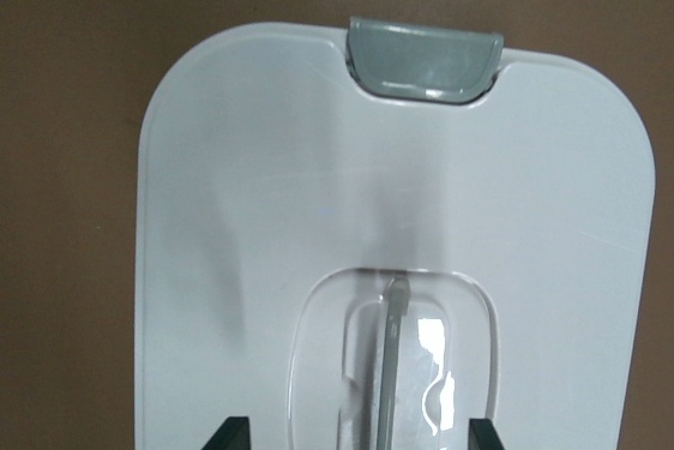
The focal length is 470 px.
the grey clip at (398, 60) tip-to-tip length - 6.0 centimeters.
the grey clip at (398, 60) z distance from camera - 18.7 centimeters.
